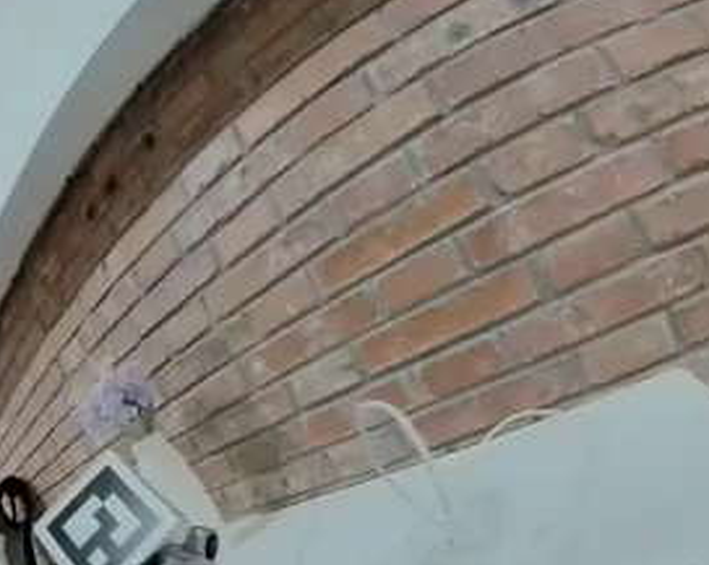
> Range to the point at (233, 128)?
About 564 mm.
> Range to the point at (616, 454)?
About 272 mm.
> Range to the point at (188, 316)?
About 622 mm.
